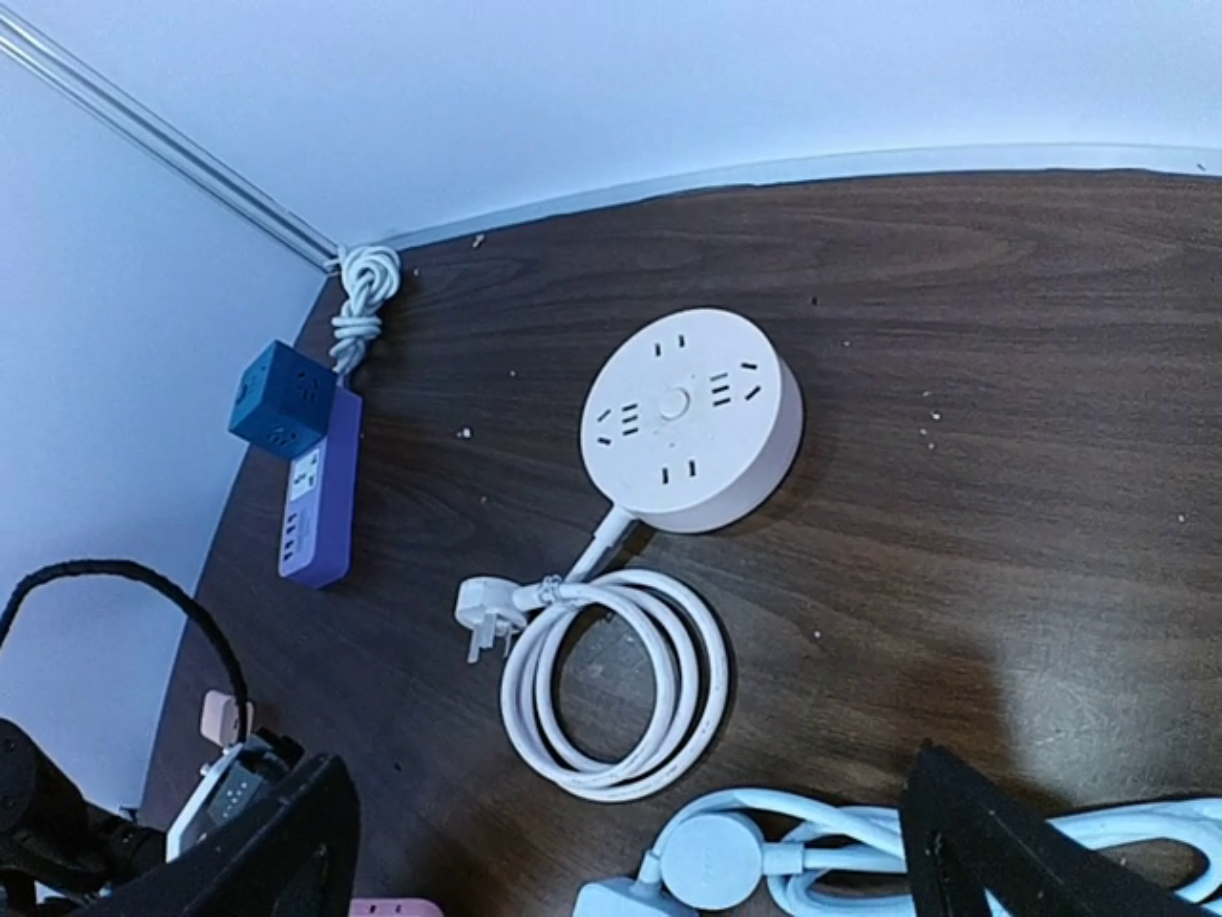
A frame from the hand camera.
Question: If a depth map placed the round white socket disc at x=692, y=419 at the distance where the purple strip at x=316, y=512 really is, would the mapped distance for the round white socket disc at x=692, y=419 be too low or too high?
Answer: Too high

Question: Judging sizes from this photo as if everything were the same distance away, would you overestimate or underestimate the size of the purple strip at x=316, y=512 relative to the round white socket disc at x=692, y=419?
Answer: Underestimate

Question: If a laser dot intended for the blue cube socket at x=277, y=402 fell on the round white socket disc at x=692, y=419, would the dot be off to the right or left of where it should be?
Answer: Right

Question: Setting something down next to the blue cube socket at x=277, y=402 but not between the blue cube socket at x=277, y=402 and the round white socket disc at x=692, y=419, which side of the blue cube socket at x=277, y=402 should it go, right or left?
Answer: Left

